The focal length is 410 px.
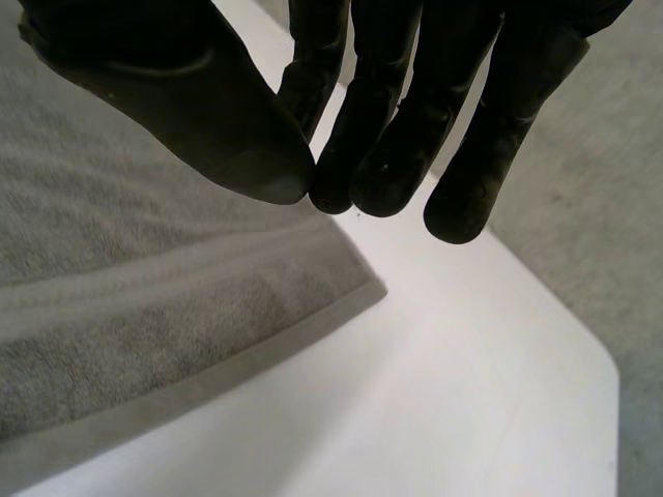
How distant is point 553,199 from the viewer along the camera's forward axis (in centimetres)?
59.9

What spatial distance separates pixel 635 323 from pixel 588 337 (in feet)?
0.20

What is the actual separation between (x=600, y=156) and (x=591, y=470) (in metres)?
0.39

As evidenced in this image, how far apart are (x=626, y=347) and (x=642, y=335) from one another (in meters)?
0.03

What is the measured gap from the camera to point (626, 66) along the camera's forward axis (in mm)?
510

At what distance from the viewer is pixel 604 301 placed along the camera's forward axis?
1.963ft

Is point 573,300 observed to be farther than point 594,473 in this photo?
Yes

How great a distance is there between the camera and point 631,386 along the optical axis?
60.9 centimetres

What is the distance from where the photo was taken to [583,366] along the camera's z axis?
548 millimetres

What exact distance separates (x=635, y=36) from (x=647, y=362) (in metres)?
0.45

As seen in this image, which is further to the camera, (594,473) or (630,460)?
(630,460)

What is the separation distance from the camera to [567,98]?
554 mm

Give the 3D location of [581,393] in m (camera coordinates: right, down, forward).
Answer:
(0.316, 0.186, 0.504)

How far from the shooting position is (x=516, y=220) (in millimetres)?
638

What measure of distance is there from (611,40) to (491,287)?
34.7 cm

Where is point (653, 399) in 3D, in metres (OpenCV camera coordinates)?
(0.481, 0.228, 0.598)

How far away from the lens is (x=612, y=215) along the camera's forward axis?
563 mm

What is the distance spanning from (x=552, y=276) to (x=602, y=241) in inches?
3.41

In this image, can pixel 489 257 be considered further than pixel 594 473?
Yes

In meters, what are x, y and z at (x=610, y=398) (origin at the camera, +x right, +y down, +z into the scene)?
(0.372, 0.201, 0.531)

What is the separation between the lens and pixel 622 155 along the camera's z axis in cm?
53.8
